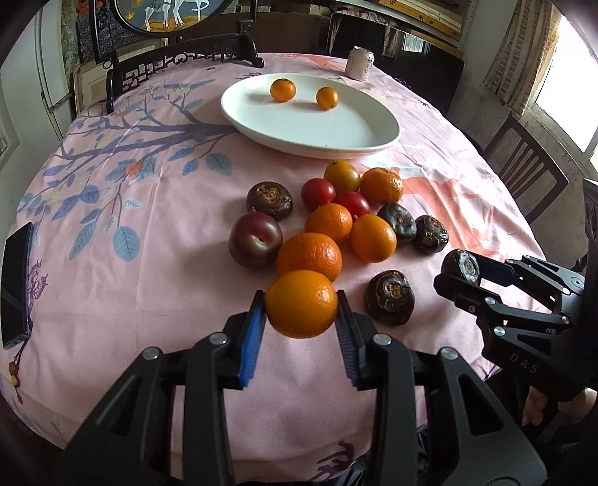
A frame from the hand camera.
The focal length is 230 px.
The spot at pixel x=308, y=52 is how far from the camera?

Looks like 940 millimeters.

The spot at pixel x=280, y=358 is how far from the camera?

Looks like 135 millimeters.

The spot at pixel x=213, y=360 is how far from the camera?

Looks like 67 millimeters.

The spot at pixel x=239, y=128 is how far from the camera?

Looks like 222 millimeters.

